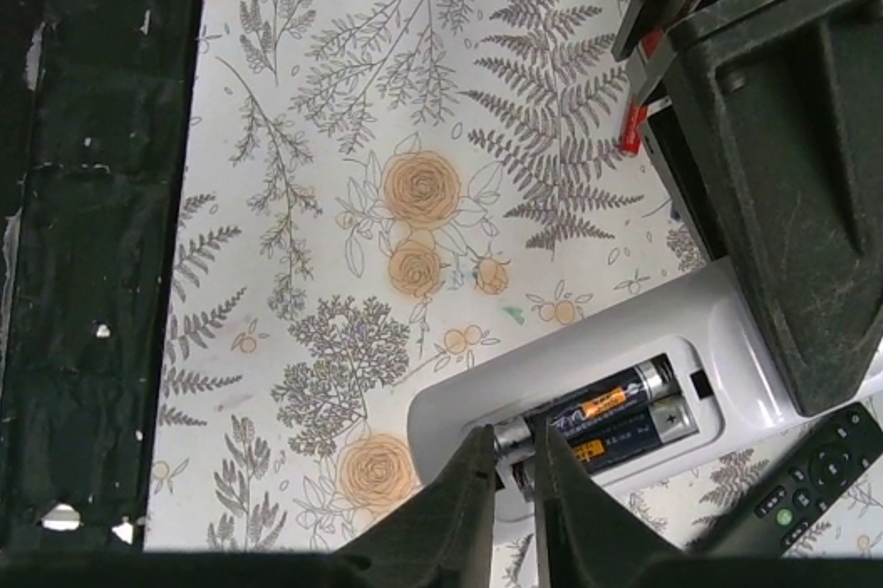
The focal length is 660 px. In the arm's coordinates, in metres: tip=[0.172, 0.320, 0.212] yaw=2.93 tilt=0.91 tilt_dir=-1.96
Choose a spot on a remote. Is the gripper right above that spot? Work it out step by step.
Remote: pixel (843, 448)
Going straight down, the gripper lands at: (511, 438)
Gap right in the picture: about 0.230 m
Gap up in the picture: about -0.030 m
Picture right, in the arm's axes = (cos(yaw), sin(yaw)) = (cos(2.93), sin(2.93)) = (-0.978, 0.210)
Picture up, in the arm's axes = (-sin(yaw), cos(yaw)) = (-0.210, -0.978)
Move = gap right * picture right + gap up * picture up = 0.230 * (-0.978, 0.210) + (-0.030) * (-0.210, -0.978) = (-0.219, 0.078) m
New position = tip + move = (0.172, 0.320) + (-0.219, 0.078) = (-0.047, 0.398) m
Length of the move = sqrt((-0.219)^2 + 0.078^2) = 0.232 m
Lined up (within 0.02 m)? 0.232 >= 0.02, so no
